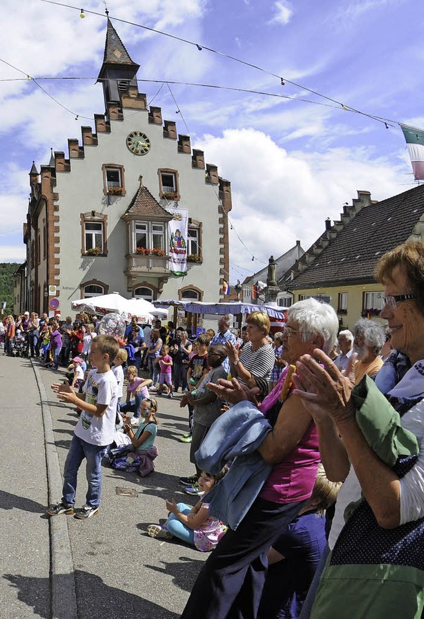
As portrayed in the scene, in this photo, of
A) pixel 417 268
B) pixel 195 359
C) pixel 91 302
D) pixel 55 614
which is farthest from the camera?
pixel 91 302

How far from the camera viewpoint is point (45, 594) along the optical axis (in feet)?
11.9

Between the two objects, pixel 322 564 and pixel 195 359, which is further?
pixel 195 359

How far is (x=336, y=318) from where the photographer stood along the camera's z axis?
8.86 ft

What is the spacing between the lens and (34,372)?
1717 cm

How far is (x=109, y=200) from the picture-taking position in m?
31.1

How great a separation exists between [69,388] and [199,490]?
7.40 ft

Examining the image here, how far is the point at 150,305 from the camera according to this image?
21328 mm

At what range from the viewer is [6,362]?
1992cm

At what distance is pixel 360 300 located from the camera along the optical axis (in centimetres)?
2505

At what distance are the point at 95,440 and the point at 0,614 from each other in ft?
5.83

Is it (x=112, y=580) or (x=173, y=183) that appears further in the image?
(x=173, y=183)

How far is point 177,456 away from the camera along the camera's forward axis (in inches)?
312

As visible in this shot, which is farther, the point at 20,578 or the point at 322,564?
the point at 20,578

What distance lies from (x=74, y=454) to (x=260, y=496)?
287 centimetres

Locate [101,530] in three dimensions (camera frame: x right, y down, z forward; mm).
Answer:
(-988, 1968, 4770)

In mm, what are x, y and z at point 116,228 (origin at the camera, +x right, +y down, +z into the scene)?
(-5544, -4733, 31234)

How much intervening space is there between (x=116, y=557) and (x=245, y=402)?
95.9 inches

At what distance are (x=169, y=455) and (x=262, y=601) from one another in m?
5.01

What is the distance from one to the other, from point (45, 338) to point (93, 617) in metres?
17.9

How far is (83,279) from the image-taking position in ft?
99.9

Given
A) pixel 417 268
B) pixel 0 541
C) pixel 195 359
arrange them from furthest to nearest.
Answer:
pixel 195 359
pixel 0 541
pixel 417 268

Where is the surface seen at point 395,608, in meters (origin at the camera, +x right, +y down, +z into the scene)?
(0.51, 0.83, 1.49)
